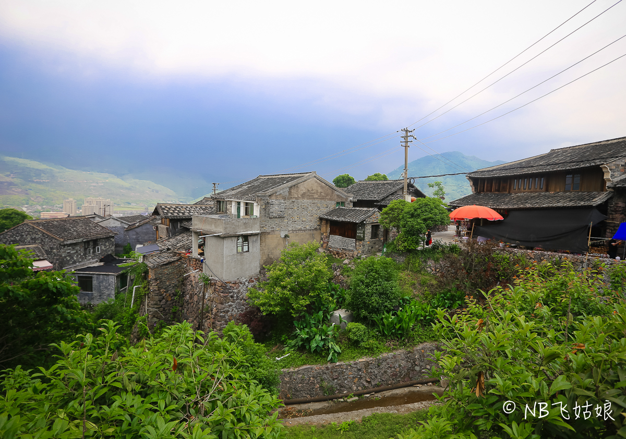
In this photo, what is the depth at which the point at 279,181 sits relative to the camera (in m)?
19.8

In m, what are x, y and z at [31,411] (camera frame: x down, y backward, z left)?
(1.81, -2.61, 2.66)

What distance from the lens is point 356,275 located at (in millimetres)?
13258

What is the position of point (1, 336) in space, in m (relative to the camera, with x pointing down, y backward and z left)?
(2.44, -5.77, 6.49)

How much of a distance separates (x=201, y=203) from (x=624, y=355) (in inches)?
1160

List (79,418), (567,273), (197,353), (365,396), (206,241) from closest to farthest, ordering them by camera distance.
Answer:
1. (79,418)
2. (197,353)
3. (567,273)
4. (365,396)
5. (206,241)

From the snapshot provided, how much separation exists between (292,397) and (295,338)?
2.53m

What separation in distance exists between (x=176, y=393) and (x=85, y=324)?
5.75m

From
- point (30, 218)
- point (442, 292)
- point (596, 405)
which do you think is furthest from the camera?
point (30, 218)

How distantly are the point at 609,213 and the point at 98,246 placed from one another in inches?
1394

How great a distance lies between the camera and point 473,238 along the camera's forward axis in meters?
16.2

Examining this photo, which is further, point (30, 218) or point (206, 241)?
point (30, 218)

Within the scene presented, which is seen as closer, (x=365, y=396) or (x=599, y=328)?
(x=599, y=328)

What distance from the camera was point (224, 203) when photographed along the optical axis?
68.6 feet

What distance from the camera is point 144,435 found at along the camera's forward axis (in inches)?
95.8

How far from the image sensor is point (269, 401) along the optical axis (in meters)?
3.30

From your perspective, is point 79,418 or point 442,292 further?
point 442,292

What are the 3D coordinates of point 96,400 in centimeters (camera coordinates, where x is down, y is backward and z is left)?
(184, -281, 220)

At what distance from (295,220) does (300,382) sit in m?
9.82

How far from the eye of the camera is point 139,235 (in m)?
31.8

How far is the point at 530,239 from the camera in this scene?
13.8 m

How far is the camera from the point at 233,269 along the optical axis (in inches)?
607

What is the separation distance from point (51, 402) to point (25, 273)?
509 cm
